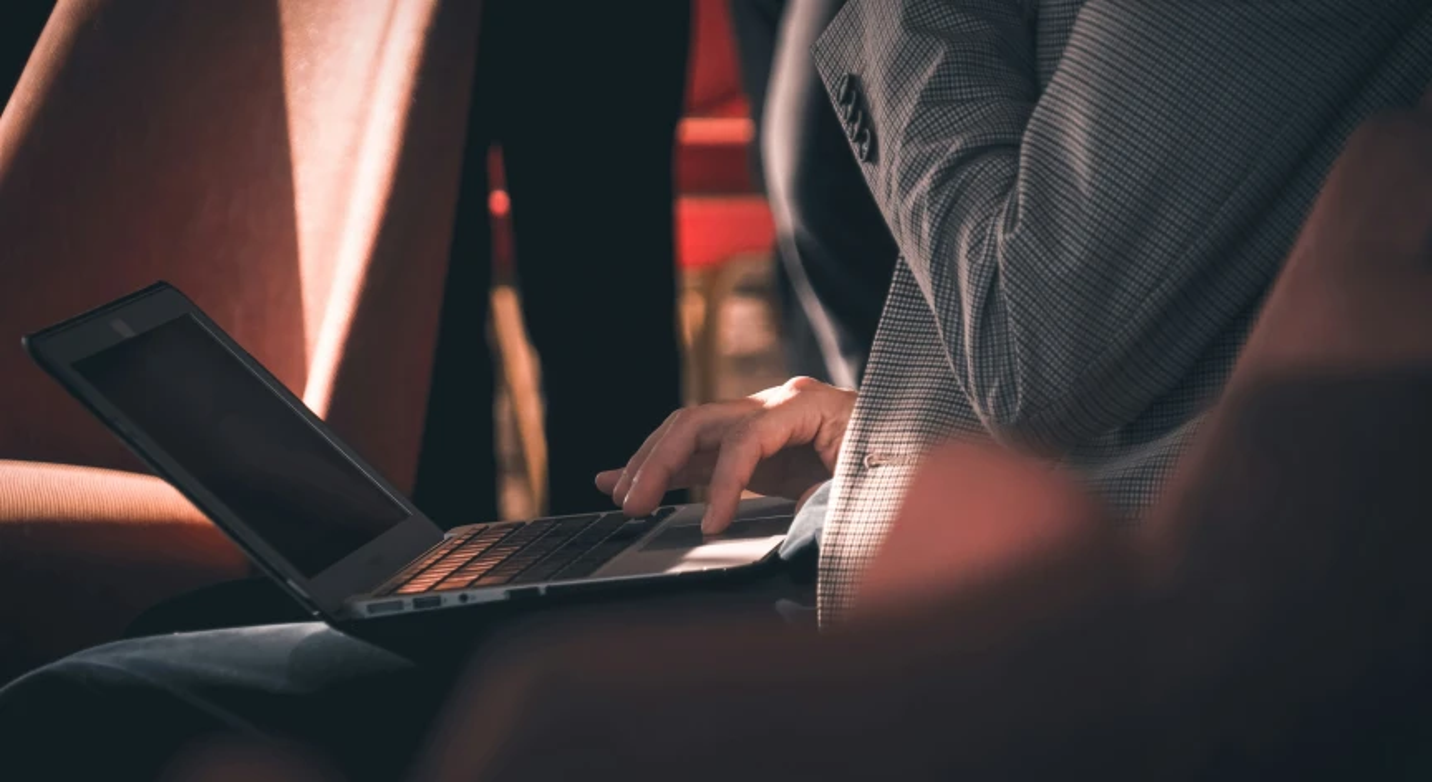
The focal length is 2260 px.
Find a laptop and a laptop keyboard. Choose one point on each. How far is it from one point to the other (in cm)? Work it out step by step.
Laptop: at (337, 489), depth ≈ 119.0 cm
Laptop keyboard: at (524, 554), depth ≈ 113.9 cm
Gap across the image ≈ 10.7 cm
Depth gap = 119.0 - 113.9 = 5.1 cm
Straight-line distance = √(gap across the image² + depth gap²) = √(10.7² + 5.1²) = 11.9 cm
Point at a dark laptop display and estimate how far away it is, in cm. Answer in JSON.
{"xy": [244, 444], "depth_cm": 115.1}
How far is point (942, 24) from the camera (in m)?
1.02
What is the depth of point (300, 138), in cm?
163.7
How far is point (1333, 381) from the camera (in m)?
0.78
